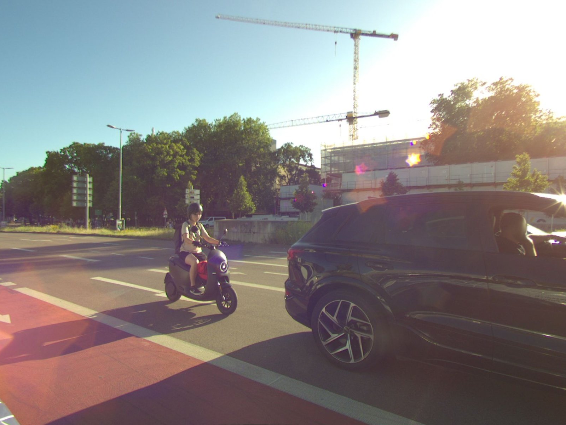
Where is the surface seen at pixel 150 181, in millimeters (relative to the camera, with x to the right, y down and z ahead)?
(-24391, -5438, 62975)

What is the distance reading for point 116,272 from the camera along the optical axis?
30.2 feet

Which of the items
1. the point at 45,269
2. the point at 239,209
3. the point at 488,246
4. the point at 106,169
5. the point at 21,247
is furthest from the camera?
the point at 106,169

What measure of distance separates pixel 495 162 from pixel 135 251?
43.6 meters

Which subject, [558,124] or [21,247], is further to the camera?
[558,124]

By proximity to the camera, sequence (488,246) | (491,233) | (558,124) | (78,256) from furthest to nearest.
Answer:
(558,124), (78,256), (491,233), (488,246)

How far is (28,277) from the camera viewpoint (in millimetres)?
8580

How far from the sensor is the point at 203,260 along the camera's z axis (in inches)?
226

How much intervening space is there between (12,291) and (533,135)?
57931 mm

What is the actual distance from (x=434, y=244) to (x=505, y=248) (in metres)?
0.52

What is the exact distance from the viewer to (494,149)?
54.3 meters

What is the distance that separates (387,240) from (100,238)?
24.9 m

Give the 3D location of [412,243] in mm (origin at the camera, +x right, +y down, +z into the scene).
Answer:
(1124, 266, 3181)

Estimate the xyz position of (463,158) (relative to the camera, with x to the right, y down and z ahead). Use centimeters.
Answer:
(2590, -763, 5299)

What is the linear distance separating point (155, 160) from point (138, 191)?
6855 mm

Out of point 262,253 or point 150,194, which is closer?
point 262,253

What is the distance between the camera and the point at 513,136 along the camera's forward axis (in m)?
50.9

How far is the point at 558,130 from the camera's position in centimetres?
4927

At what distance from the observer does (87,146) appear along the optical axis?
7205cm

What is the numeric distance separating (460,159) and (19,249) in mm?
56198

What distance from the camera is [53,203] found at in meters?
73.8

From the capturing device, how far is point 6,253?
1472cm

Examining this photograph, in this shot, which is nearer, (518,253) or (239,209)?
(518,253)
